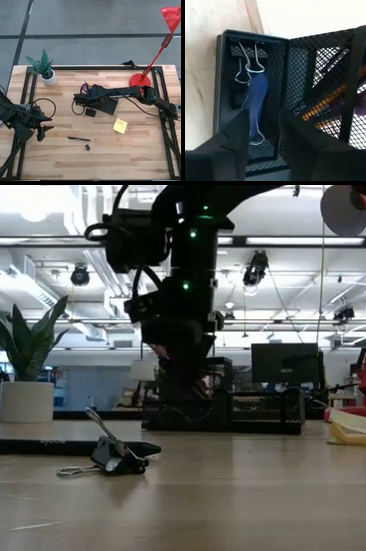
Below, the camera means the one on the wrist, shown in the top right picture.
(1) depth check: point (229,26) vs point (289,34), which is farther
Answer in JSON.
Solution: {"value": "point (289,34)"}
(2) depth check: point (357,21) vs the blue pencil at pixel (257,98), which is farther
Answer in JSON.
Solution: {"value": "point (357,21)"}
(3) distance camera point (229,41)
(Unit: m) Answer in JSON.
Solution: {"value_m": 0.134}
(4) What's the camera depth reading for point (284,67) (m)? Answer in JSON.
Solution: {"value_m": 0.144}
